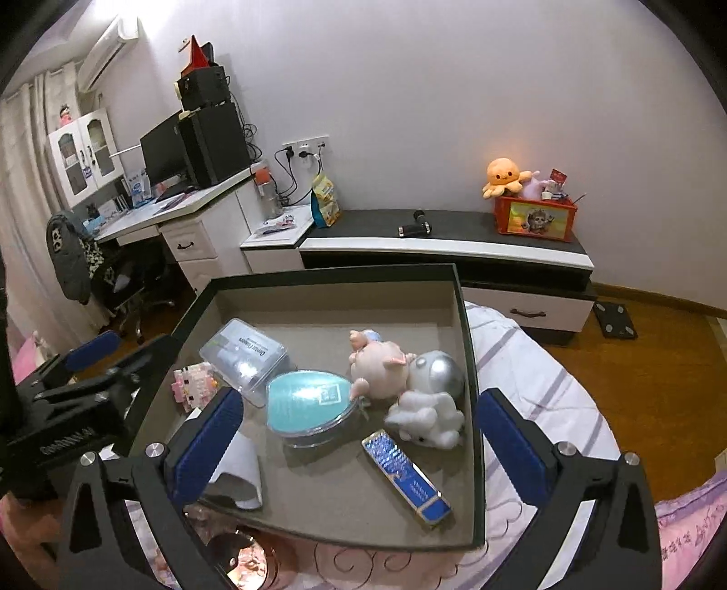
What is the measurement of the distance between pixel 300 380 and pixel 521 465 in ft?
0.540

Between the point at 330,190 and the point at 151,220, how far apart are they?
0.853 meters

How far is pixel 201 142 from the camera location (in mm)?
894

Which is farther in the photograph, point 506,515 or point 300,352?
point 300,352

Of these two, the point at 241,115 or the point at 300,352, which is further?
the point at 241,115

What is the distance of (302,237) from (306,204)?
31.5 cm

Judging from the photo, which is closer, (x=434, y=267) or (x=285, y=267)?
(x=434, y=267)

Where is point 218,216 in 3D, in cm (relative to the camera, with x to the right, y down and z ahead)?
(-57.8, -39.1, 101.2)

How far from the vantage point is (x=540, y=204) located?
0.818 meters

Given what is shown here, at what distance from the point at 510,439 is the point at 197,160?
1.345 meters

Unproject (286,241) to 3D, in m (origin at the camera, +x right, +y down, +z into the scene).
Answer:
(-0.295, -0.286, 1.101)

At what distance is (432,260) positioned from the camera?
3.147 ft

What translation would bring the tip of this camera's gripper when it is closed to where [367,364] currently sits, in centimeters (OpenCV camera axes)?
(0.5, -0.1, 5.2)

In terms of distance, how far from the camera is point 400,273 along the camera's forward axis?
267 millimetres

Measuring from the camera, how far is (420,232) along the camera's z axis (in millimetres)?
1000

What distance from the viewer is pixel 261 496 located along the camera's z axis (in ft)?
0.529

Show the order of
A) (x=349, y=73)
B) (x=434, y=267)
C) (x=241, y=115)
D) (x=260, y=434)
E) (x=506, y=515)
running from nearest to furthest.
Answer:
(x=506, y=515) → (x=260, y=434) → (x=434, y=267) → (x=349, y=73) → (x=241, y=115)

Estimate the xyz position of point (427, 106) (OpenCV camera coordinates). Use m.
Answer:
(0.281, -0.824, 0.885)

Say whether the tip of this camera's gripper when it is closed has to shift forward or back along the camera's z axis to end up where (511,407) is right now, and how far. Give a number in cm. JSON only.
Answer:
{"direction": "back", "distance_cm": 4.3}

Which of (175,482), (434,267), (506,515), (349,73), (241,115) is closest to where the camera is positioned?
(175,482)

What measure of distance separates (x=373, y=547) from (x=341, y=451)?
9.4 centimetres

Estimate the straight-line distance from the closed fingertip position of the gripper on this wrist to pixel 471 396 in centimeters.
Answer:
8.2

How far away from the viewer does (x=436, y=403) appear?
15.8 centimetres

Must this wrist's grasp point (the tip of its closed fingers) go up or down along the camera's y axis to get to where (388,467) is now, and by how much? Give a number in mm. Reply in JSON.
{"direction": "down", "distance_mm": 66}

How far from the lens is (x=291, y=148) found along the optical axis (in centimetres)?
115.1

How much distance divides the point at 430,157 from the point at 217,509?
126.2cm

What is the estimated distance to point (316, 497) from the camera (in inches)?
6.52
